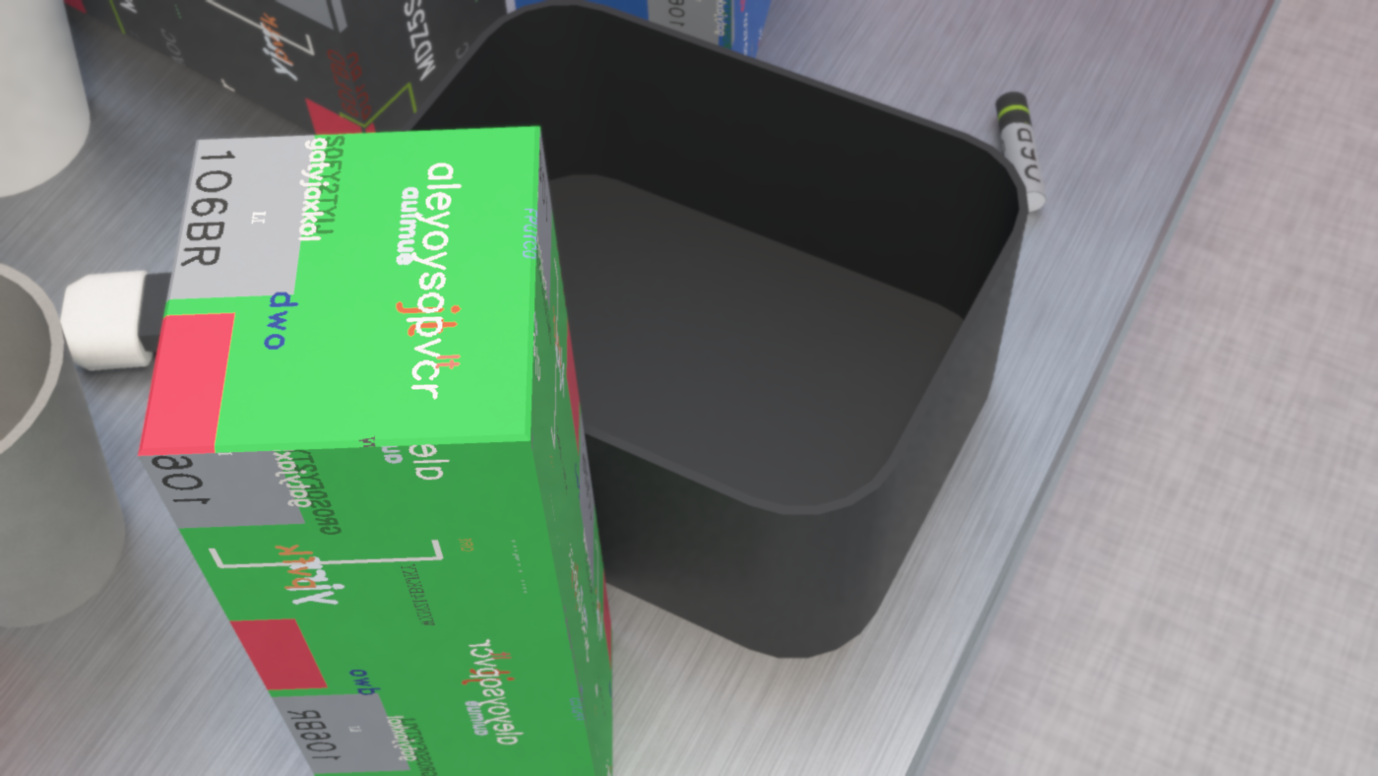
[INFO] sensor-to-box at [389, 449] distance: 26.2 cm
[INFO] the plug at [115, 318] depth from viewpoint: 50.8 cm
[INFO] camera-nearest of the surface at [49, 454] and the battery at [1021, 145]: The surface at [49, 454]
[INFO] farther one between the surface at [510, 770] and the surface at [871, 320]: The surface at [871, 320]
